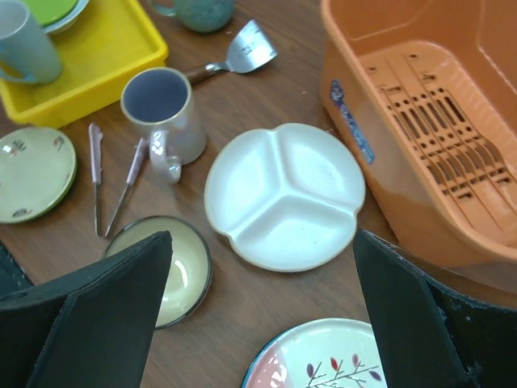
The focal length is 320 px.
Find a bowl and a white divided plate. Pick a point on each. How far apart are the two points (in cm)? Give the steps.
Bowl: pixel (189, 279), depth ≈ 40.5 cm
White divided plate: pixel (284, 189), depth ≈ 42.6 cm
Gap in the image plane ≈ 16.8 cm
Depth gap = 42.6 − 40.5 = 2.1 cm
Distance = √(gap in the image plane² + depth gap²) = √(16.8² + 2.1²) = 16.9 cm
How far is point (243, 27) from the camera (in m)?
0.582
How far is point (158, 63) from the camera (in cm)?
49.5
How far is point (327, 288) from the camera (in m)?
0.412
